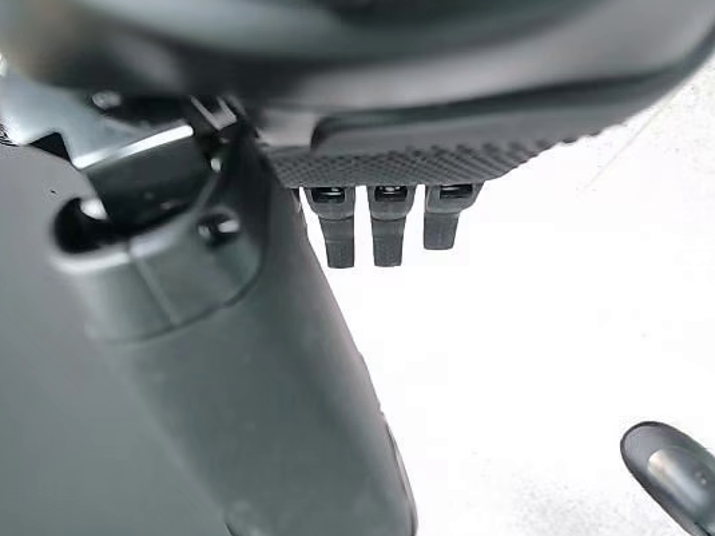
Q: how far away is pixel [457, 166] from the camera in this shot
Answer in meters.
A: I'd say 0.081m.
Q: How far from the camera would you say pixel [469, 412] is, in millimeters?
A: I'd estimate 478mm.
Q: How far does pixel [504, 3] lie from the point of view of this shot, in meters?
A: 0.047m from the camera.
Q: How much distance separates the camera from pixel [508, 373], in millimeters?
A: 470mm or so.
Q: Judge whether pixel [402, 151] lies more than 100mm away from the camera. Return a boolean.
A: false
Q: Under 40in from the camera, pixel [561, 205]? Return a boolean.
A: true
